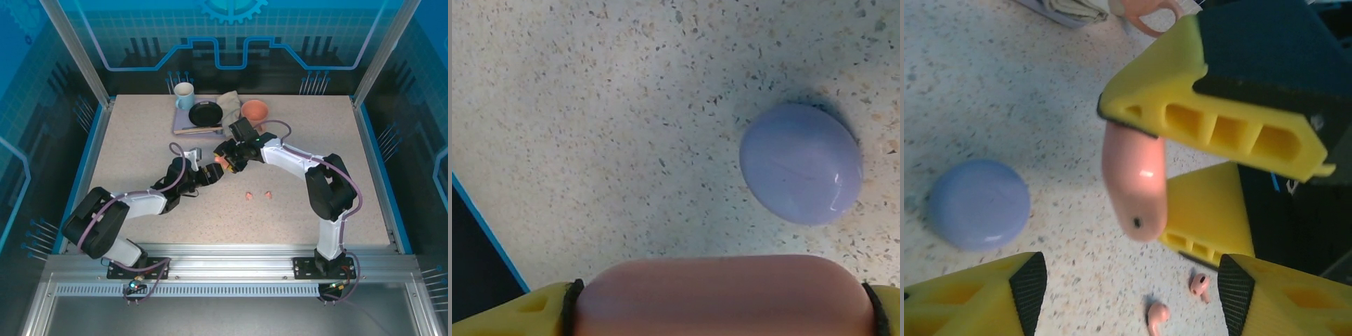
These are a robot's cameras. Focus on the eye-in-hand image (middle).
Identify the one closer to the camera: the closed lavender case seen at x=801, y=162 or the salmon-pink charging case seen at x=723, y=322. salmon-pink charging case
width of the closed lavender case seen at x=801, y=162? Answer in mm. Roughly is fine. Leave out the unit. 48
